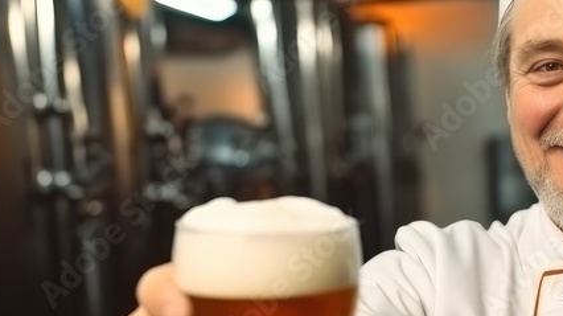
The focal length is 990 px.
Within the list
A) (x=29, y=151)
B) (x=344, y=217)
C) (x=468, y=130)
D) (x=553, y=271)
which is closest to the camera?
(x=344, y=217)

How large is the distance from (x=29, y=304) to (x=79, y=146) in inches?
15.8

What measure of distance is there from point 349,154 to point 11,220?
938mm

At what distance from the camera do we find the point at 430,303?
3.29 feet

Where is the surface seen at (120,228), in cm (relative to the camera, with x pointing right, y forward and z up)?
(-39, 248, -17)

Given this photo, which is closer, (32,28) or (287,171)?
(32,28)

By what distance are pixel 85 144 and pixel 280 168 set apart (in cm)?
64

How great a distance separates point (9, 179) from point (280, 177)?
89 centimetres

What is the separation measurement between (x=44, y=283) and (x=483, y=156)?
42.8 inches

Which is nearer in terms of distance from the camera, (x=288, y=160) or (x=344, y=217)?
(x=344, y=217)

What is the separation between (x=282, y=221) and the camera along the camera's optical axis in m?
0.61

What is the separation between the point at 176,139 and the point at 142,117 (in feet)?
0.30

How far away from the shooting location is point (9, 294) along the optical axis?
216cm

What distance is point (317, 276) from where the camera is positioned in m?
0.60

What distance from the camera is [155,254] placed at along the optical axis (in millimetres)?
2444

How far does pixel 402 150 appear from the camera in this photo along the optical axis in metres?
2.20

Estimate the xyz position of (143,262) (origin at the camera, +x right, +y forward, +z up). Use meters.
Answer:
(-0.35, 2.57, -0.27)

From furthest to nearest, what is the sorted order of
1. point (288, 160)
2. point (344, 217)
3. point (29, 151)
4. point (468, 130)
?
1. point (288, 160)
2. point (29, 151)
3. point (468, 130)
4. point (344, 217)

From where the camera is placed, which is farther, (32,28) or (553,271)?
(32,28)

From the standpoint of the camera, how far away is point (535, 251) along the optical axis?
1016 mm

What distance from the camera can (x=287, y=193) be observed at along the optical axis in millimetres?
2810

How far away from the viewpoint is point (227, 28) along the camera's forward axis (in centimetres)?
250

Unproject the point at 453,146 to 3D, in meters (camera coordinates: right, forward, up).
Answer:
(0.31, 1.77, 0.02)
